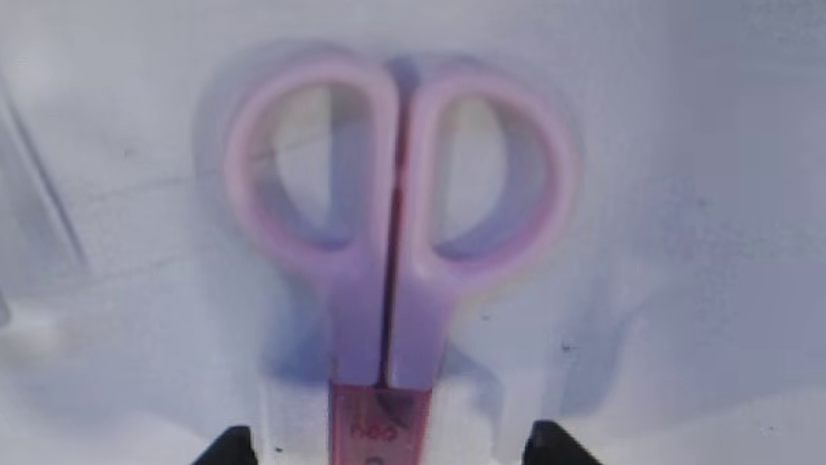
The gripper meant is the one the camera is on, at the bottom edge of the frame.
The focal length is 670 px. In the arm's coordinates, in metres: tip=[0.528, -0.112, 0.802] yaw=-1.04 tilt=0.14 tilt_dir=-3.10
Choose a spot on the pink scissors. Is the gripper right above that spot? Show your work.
Pink scissors: at (390, 287)
Going straight down, the gripper lands at: (385, 440)
Error right in the picture ≈ 0.001 m
Error up in the picture ≈ 0.029 m
Picture right, in the arm's axes = (cos(yaw), sin(yaw)) = (cos(-1.04), sin(-1.04)) = (0.506, -0.862)
Picture up, in the arm's axes = (-sin(yaw), cos(yaw)) = (0.862, 0.506)
Move = error right × picture right + error up × picture up = 0.001 × (0.506, -0.862) + 0.029 × (0.862, 0.506) = (0.026, 0.014) m
Target = tip + move = (0.528, -0.112) + (0.026, 0.014) = (0.554, -0.098) m
Distance to move = √(0.026² + 0.014²) = 0.030 m
Lined up (within 0.02 m)? 0.030 ≥ 0.02, so no
